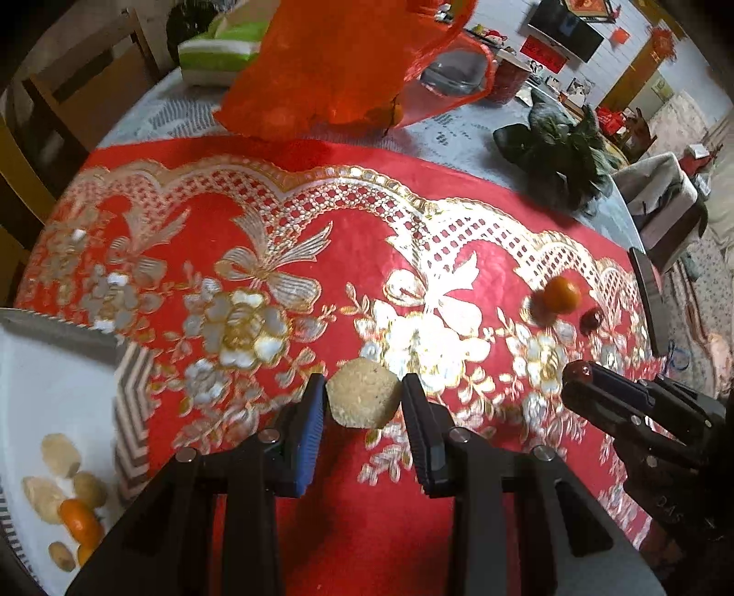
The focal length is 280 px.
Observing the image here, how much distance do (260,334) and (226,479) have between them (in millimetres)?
97

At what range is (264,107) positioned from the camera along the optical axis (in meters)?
0.172

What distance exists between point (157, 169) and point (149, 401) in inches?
7.57

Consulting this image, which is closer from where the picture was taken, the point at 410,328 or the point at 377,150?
the point at 410,328

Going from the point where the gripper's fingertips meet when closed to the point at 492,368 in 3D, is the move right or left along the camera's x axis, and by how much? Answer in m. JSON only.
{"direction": "right", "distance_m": 0.085}

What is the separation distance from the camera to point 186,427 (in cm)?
12.5

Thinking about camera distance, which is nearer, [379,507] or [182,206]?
[379,507]

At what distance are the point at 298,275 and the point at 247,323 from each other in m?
0.042

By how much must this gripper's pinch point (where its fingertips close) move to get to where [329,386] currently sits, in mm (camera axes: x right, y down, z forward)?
(-14, -3, -20)

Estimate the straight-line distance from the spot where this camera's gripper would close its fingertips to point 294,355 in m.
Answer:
0.044

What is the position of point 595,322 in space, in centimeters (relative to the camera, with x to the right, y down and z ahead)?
(20.7, 1.3, 18.9)

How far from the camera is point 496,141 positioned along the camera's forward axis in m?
0.261

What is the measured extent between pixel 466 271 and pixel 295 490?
6.83 inches

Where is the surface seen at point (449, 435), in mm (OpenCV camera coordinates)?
(26, 39, 78)

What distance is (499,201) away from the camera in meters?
0.226

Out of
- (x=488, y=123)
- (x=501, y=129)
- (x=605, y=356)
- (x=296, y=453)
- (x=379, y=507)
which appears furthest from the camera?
(x=488, y=123)

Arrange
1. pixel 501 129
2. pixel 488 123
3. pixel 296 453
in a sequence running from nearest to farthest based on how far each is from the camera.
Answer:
pixel 296 453 → pixel 501 129 → pixel 488 123

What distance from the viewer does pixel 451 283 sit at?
185 millimetres

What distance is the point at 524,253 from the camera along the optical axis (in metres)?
0.210

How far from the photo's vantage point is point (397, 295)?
0.174m

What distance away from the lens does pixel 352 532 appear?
0.398 ft

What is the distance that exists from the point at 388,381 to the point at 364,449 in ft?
0.179

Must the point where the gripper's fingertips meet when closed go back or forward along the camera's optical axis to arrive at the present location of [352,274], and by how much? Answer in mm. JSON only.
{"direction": "forward", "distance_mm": 43}

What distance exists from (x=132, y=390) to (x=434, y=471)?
145 mm

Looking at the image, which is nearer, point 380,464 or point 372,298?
point 380,464

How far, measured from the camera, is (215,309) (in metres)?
0.150

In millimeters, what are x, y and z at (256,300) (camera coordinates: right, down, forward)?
(-63, -5, 157)
